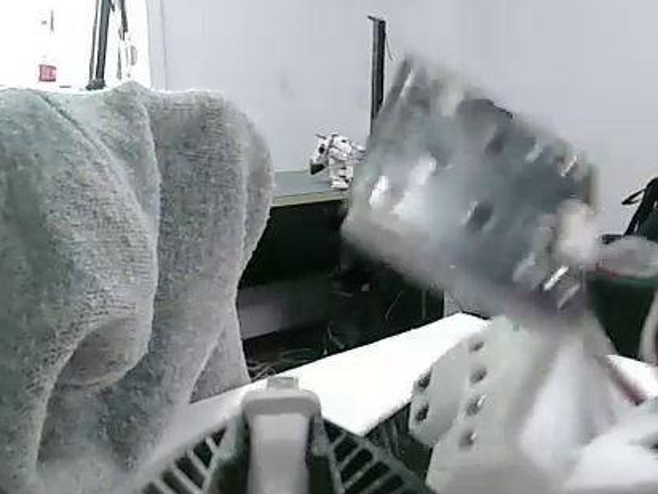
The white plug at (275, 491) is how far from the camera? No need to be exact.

Roughly 0.1m.

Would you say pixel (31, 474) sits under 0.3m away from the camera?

No.

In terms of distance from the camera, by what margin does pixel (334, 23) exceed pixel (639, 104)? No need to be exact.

Roughly 0.7m.

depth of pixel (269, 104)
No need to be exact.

Roughly 3.4m.

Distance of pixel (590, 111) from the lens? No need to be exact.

Roughly 2.8m.

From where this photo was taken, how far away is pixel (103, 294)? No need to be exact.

Roughly 0.4m.

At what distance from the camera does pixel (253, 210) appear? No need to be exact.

Roughly 0.5m.

